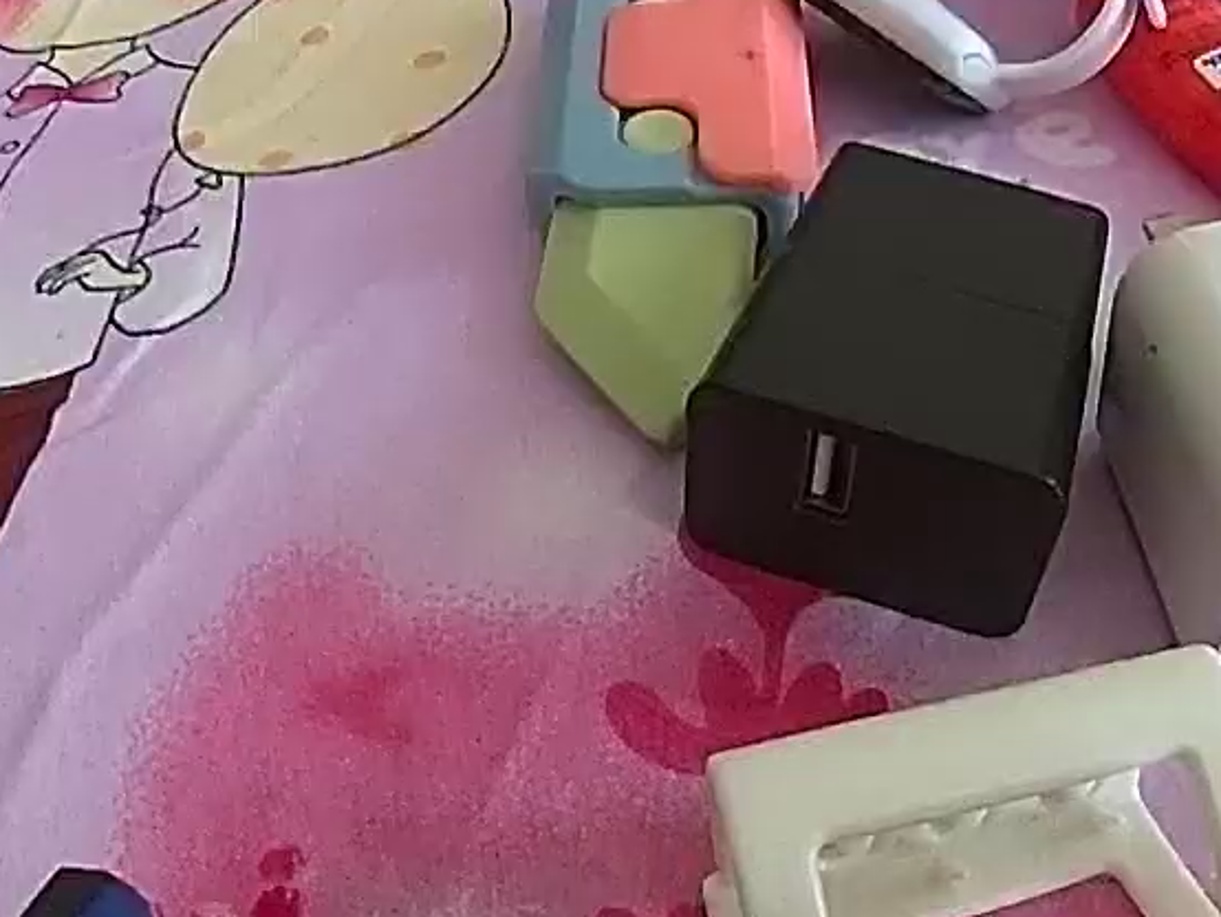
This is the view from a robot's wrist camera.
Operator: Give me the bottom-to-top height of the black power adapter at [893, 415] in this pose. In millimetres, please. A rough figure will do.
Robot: about 26 mm
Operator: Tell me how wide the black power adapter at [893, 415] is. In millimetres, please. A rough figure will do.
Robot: about 39 mm
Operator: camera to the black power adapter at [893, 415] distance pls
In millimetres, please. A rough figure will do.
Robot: about 140 mm
